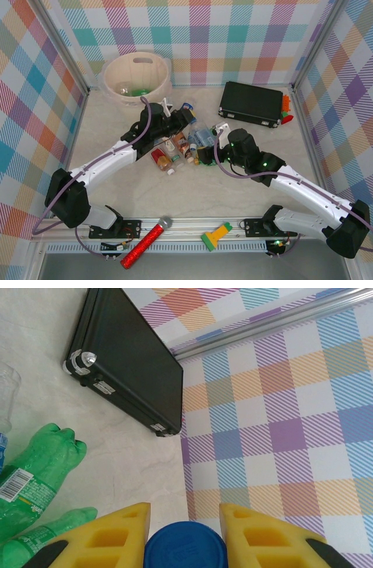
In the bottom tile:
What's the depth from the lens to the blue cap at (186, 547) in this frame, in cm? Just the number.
7.7
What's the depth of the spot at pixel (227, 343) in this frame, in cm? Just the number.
73.2
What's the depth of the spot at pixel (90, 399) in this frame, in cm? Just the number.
40.4
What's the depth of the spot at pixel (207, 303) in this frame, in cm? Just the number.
59.4
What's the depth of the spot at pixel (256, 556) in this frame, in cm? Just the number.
5.6
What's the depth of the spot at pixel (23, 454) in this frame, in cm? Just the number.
25.0
